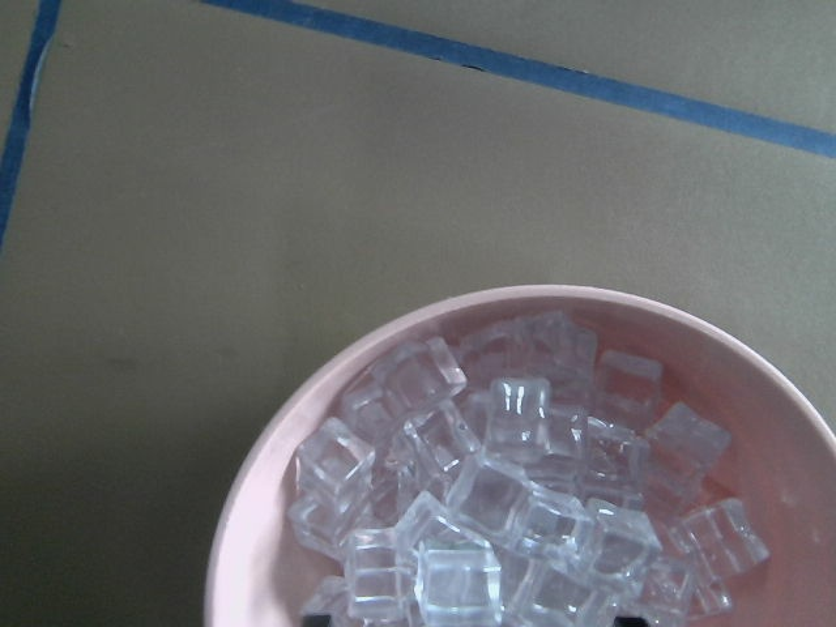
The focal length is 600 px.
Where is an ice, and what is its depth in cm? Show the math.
Position in the image: (628, 379)
Edge pixels: (618, 424), (635, 355)
Span in pixels = √((635 - 618)² + (424 - 355)²) = 71 px
Actual span ≈ 2.6 cm
Distance = focal length × actual span / span in pixels = 600 × 2.6 / 71 = 22.0 cm
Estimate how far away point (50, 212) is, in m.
0.28
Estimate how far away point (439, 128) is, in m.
0.27
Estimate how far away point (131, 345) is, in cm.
27.7
